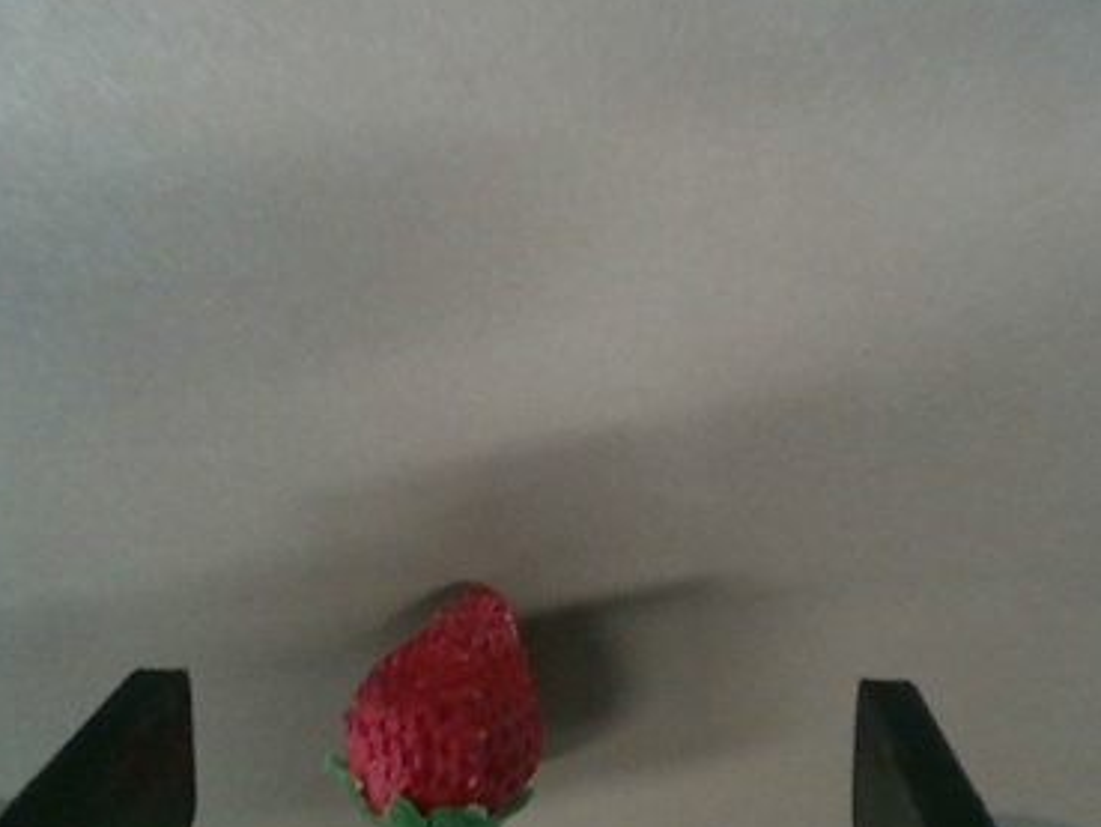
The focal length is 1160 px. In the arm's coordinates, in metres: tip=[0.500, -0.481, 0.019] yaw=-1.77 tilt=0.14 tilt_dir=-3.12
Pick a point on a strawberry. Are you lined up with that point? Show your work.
Strawberry: pixel (446, 721)
Spot straight below the gripper: (527, 692)
Gap right in the picture ≈ -0.011 m
Gap up in the picture ≈ 0.000 m
Picture right, in the arm's axes = (cos(yaw), sin(yaw)) = (cos(-1.77), sin(-1.77)) = (-0.198, -0.980)
Picture up, in the arm's axes = (-sin(yaw), cos(yaw)) = (0.980, -0.198)
Move = gap right × picture right + gap up × picture up = -0.011 × (-0.198, -0.980) + 0.000 × (0.980, -0.198) = (0.002, 0.011) m
New position = tip + move = (0.500, -0.481) + (0.002, 0.011) = (0.502, -0.470) m
Length of the move = √(0.002² + 0.011²) = 0.011 m
Lined up (within 0.02 m)? 0.011 < 0.02, so yes
